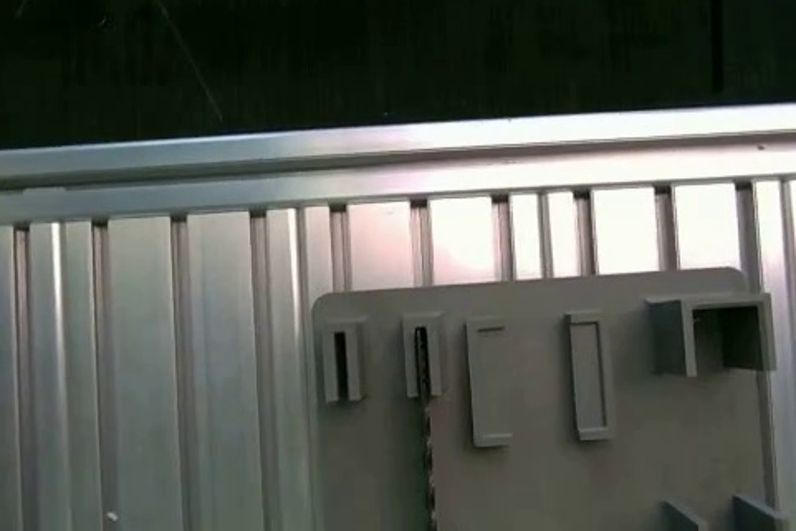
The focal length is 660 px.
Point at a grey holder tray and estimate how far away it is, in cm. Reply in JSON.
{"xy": [593, 406], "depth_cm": 30.0}
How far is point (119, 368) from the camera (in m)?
0.32
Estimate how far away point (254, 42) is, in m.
1.14
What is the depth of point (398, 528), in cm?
30.9
